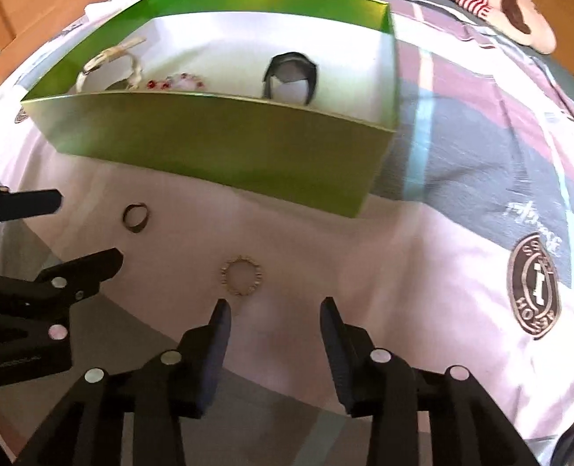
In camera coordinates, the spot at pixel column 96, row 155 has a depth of 17.1 centimeters.
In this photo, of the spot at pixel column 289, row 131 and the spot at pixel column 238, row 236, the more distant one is the spot at pixel column 238, row 236.
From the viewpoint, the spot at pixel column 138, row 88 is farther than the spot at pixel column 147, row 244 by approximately 5.1 centimeters.
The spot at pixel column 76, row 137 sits 15.1 centimeters from the camera.
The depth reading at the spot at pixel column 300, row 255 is 14.7 centimeters.
